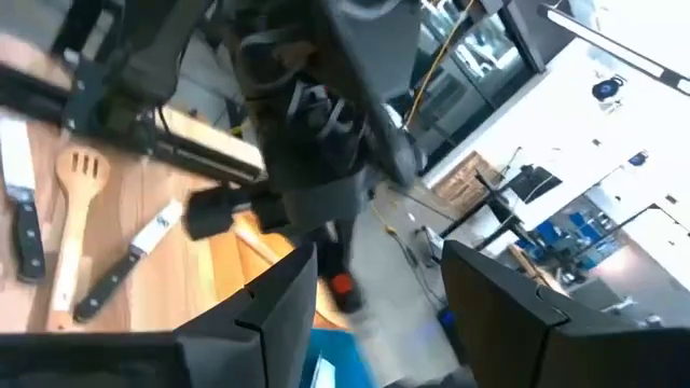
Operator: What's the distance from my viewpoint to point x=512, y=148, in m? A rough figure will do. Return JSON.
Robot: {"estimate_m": 4.40}
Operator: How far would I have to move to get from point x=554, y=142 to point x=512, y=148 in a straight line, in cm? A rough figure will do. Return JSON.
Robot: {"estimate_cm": 47}
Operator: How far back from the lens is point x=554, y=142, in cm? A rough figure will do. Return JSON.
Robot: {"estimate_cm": 415}
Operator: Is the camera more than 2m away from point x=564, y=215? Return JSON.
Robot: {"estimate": true}
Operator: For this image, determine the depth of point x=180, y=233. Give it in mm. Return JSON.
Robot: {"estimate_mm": 529}
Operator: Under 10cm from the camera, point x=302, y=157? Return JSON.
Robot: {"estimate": false}
